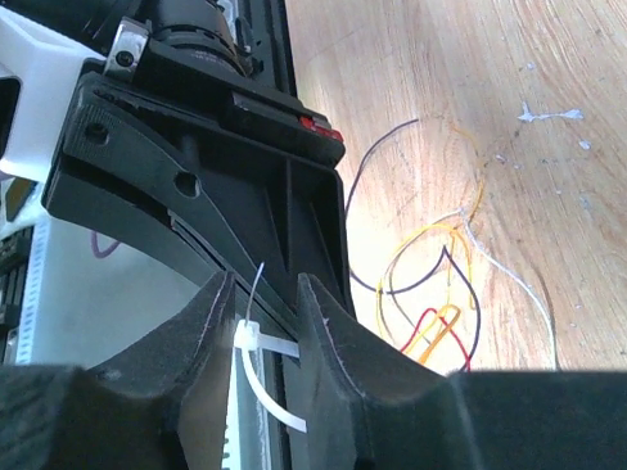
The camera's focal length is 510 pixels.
What's the range from the camera to pixel (545, 344)? Tell me briefly. -> I'd say 12.1 inches.
Tell which is farther away: pixel (513, 136) or pixel (147, 414). Tell me briefly. -> Pixel (513, 136) sits farther back.
Please compute the straight-line distance between pixel (9, 4) and pixel (181, 459). Tell me briefly. -> Approximately 8.1 inches.
Please determine how far apart pixel (147, 414) and pixel (170, 274) are. Tell me briefly. -> Approximately 19.9 inches.
Measured from the camera, is pixel (181, 459) farther than pixel (9, 4)? Answer yes or no. -> No
How far from the camera would you say pixel (170, 274) is? Tell me briefly. -> The depth is 21.3 inches.
What's the z-distance of pixel (279, 270) from the camera? Tell me briefly. -> 6.7 inches from the camera.
